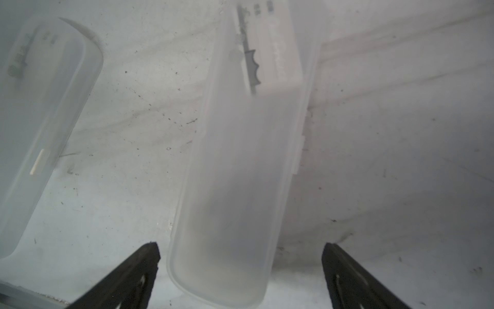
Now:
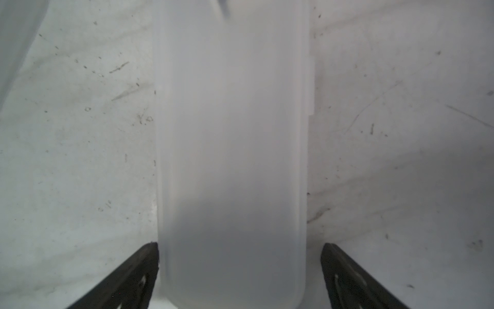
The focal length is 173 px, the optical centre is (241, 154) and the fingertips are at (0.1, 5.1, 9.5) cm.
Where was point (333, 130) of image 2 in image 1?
[354, 172]
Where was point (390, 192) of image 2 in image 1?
[401, 224]
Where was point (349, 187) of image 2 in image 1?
[367, 217]
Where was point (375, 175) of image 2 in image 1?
[387, 209]
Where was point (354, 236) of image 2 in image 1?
[373, 257]
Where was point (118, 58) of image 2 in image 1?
[194, 114]
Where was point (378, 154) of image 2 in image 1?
[390, 193]
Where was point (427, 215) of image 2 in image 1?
[432, 244]
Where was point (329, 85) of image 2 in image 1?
[349, 139]
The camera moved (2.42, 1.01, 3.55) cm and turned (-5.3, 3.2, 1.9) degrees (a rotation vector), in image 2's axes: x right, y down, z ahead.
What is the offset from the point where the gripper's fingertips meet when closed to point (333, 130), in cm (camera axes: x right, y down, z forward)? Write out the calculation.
In image 1: (354, 172)
Lens distortion: small, but non-square pixels can throw off triangulation
Depth by eye ≈ 9.5 cm
Right of the camera = (x - centre x) * depth / focal length = (333 - 241) * 9.5 / 173 = 5.1 cm
Down from the camera = (y - centre y) * depth / focal length = (130 - 154) * 9.5 / 173 = -1.3 cm
Offset = (right, down, depth) - fingertips = (5.1, -1.3, 9.5) - (0.1, 5.1, 9.5) = (5.0, -6.4, 0.0) cm
If I closed now, would that point be between the fingertips? no
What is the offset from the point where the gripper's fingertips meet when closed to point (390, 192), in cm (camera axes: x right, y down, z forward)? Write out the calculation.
In image 1: (401, 224)
Lens distortion: small
With the camera's turn undone = (401, 224) rotated by (5.3, -3.2, -1.9) degrees = (381, 198)
Disparity in x = 381 - 390 = -9 px, too small to triangulate
Depth by eye ≈ 9.4 cm
Right of the camera ≈ 8.1 cm
Down from the camera ≈ 1.9 cm
Offset = (right, down, depth) - fingertips = (8.1, 1.9, 9.4) - (0.1, 5.1, 9.5) = (8.0, -3.2, -0.1) cm
If I closed now, would that point be between the fingertips? no
